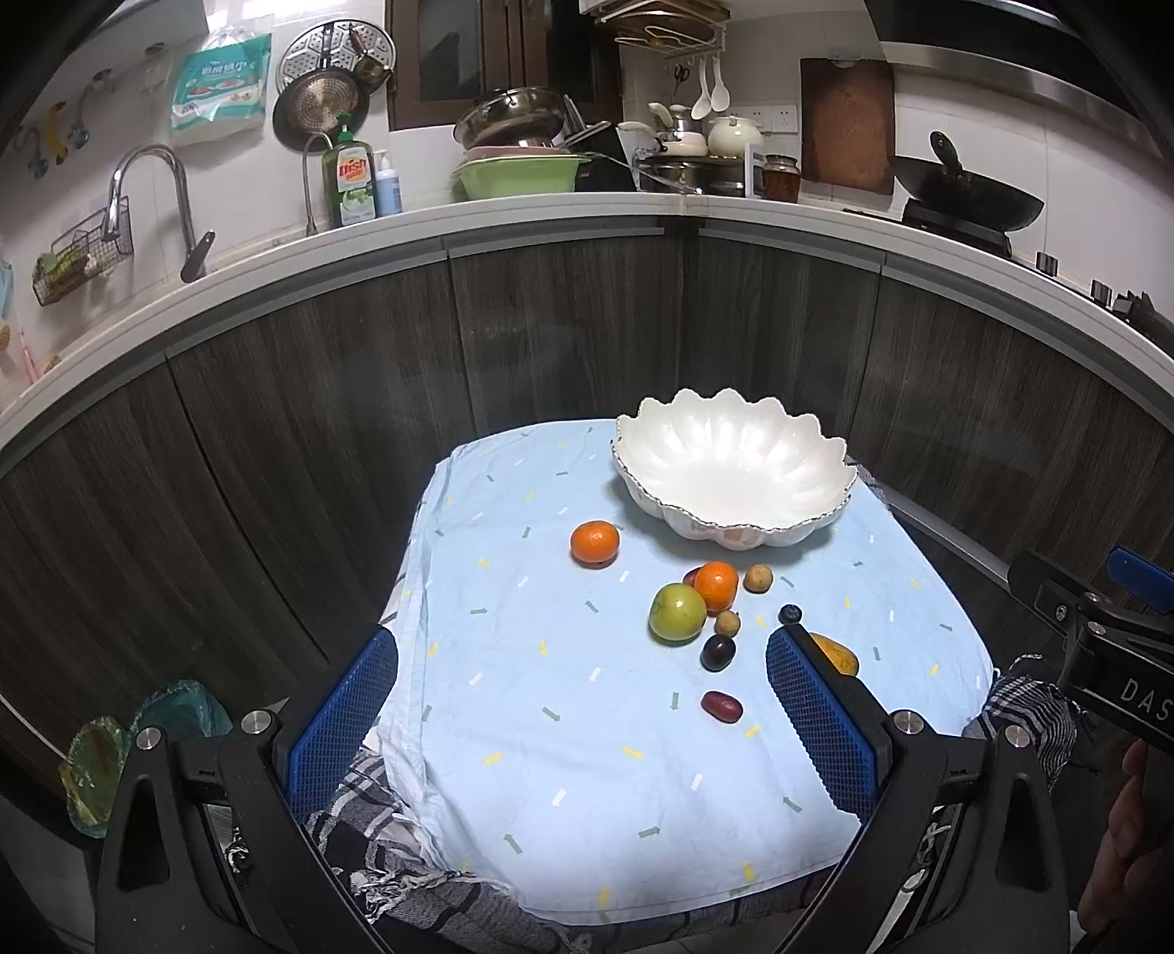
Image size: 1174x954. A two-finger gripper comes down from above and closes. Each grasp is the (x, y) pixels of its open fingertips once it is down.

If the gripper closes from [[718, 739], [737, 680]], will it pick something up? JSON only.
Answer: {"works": true}

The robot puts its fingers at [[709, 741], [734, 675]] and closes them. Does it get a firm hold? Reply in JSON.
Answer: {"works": true}

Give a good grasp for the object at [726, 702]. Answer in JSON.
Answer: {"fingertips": [[712, 727], [729, 687]]}

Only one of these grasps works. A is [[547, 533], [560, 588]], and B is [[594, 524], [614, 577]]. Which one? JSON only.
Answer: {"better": "B", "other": "misses"}

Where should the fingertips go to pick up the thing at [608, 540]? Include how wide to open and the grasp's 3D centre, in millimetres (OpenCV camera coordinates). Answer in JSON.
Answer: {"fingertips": [[568, 531], [619, 573]], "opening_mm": 79, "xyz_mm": [10, 52, 440]}

